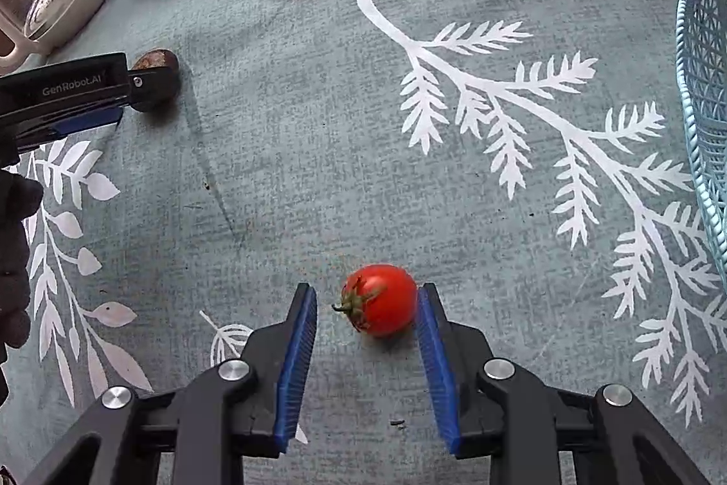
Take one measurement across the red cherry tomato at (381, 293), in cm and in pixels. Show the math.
Physical span ≈ 2.5 cm
Endpoints: (367, 334), (392, 265)
Span in the image = √((392 − 367)² + (334 − 265)²) = 73 px
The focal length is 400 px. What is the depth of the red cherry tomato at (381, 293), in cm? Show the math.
Depth = focal length × physical span / span in the image = 400 × 2.5 / 73 = 13.7 cm
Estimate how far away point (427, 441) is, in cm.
13.4
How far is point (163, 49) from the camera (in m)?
0.21
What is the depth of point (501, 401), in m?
0.07
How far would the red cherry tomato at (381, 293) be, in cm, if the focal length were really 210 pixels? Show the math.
Depth = focal length × physical span / span in the image = 210 × 2.5 / 73 = 7.2 cm
